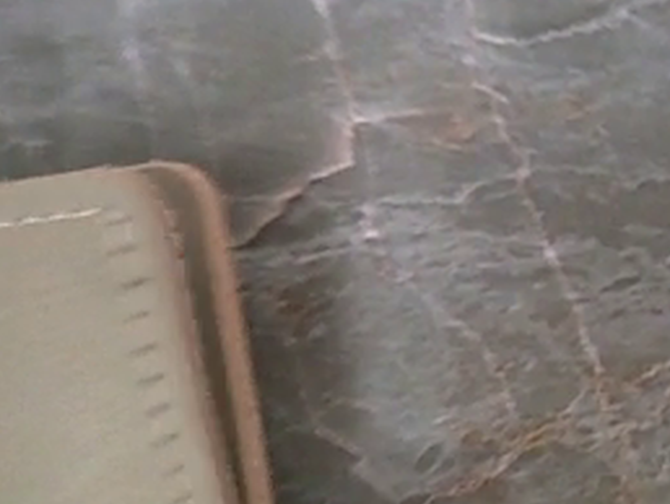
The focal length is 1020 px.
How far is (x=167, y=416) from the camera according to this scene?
9.3 centimetres

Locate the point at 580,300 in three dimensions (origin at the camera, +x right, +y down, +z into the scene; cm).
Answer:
(2.5, 0.5, 10.3)

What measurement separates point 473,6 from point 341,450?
5.0 cm

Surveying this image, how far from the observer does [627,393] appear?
0.338 ft

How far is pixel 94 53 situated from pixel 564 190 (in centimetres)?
5.3

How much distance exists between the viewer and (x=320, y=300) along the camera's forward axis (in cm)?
11.1

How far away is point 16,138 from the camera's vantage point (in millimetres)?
118

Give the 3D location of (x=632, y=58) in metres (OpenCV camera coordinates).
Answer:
(0.029, -0.019, 0.098)

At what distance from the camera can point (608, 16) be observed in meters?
0.10

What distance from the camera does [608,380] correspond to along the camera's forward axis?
10.3 centimetres

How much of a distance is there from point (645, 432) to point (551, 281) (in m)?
0.02

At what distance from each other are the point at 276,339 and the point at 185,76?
1.17 inches

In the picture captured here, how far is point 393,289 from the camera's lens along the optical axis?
108 millimetres

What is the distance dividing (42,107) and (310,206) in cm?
3.2

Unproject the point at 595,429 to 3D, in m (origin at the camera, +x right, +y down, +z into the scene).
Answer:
(0.028, 0.019, 0.105)

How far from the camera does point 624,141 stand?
99 millimetres

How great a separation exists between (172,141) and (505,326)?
0.134ft

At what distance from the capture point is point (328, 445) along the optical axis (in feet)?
0.37

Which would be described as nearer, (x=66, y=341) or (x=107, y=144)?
(x=66, y=341)
